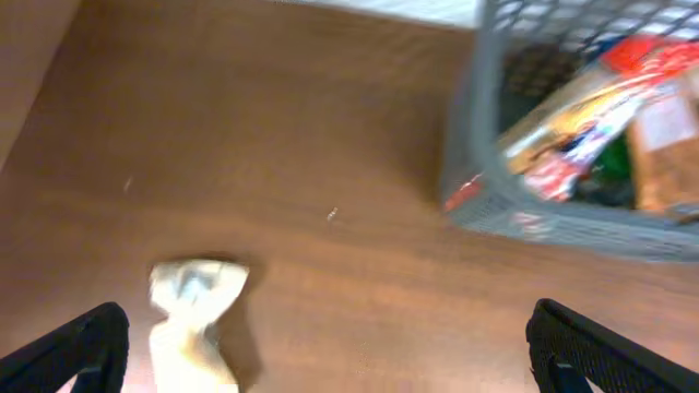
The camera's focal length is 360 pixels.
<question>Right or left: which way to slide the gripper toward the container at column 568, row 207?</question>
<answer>Right for the container at column 568, row 207.</answer>
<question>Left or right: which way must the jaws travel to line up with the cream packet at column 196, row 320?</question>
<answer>Left, no doubt.</answer>
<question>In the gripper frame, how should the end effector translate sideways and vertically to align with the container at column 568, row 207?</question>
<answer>In the gripper's frame, pointing the fingers straight at the container at column 568, row 207 calls for a shift of 0.162 meters to the right and 0.049 meters down.</answer>
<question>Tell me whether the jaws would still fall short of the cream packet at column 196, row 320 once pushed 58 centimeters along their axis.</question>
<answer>No.</answer>
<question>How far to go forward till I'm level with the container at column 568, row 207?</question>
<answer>Close to 0.160 meters.</answer>
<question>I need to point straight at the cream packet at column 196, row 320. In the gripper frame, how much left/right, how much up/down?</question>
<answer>The gripper should go 0.196 meters to the left and 0.267 meters down.</answer>
